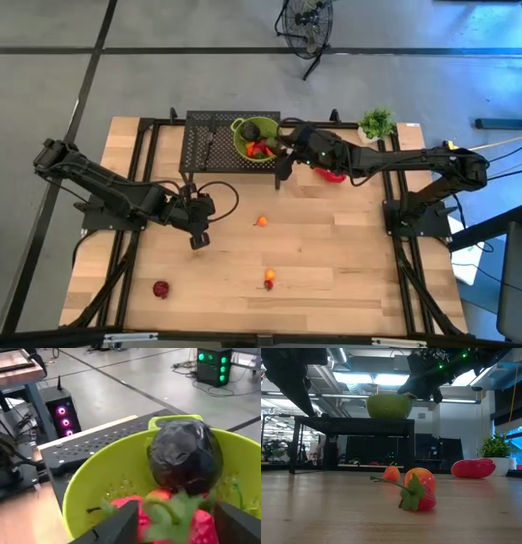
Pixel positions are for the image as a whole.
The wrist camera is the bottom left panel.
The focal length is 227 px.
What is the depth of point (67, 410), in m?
2.114
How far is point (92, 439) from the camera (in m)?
0.348
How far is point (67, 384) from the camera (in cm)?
404.5
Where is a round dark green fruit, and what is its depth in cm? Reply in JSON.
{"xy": [184, 453], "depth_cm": 16.2}
